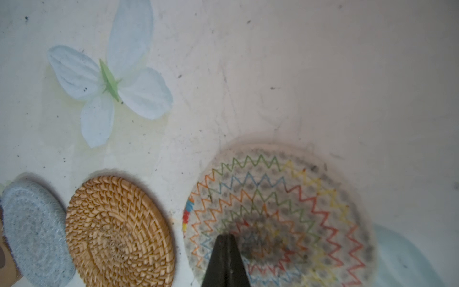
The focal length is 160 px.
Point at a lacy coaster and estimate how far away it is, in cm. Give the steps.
Position in the image: (280, 198)
Endpoints: (183, 214), (368, 214)
Span in the image = 368 - 183 = 185 px
Real span ~ 10.3 cm
Depth = focal length * real span / span in the image = 160 * 10.3 / 185 = 8.9 cm
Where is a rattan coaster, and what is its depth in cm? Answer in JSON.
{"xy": [119, 231], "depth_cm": 12.3}
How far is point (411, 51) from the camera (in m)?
0.068
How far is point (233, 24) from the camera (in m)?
0.087
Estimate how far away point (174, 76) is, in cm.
10.1
